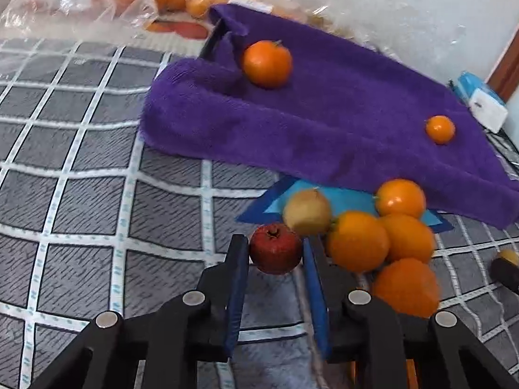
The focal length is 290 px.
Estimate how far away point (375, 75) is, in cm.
34.0
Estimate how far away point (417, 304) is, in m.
0.12
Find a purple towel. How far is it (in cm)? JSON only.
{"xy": [348, 118], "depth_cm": 25.0}
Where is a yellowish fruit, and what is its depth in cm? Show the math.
Position in the image: (306, 213)
Edge pixels: (282, 215), (331, 209)
Span in the image = sqrt((331 - 282)^2 + (215 - 209)^2) = 49 px
Actual span ≈ 2.5 cm
Depth = focal length * actual span / span in the image = 290 * 2.5 / 49 = 14.8 cm
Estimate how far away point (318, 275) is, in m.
0.09
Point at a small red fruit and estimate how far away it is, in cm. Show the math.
Position in the image: (275, 249)
Edge pixels: (275, 223), (275, 274)
Span in the image = 274 - 223 = 51 px
Actual span ≈ 2.1 cm
Depth = focal length * actual span / span in the image = 290 * 2.1 / 51 = 11.9 cm
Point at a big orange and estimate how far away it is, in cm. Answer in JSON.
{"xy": [356, 241], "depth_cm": 13.5}
